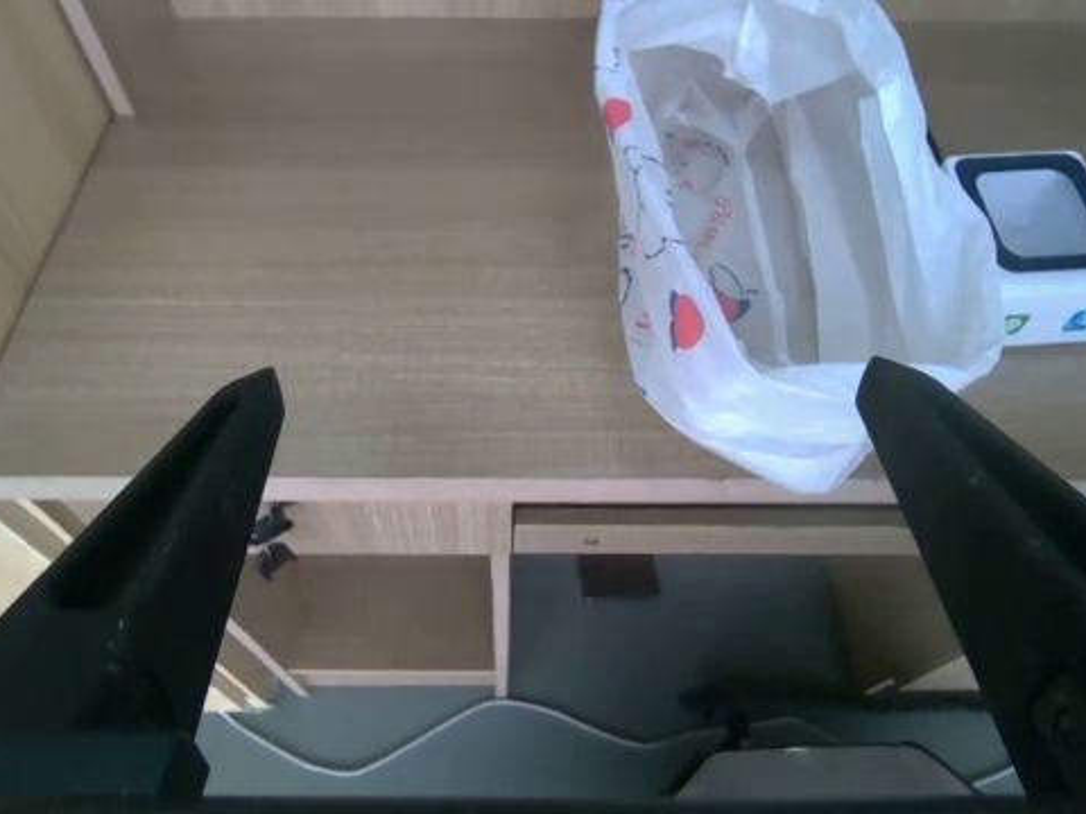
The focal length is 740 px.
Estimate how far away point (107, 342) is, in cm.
46.3
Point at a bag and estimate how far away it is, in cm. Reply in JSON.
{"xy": [806, 245], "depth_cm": 49.7}
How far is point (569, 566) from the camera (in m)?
1.137
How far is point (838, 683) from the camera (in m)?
1.050
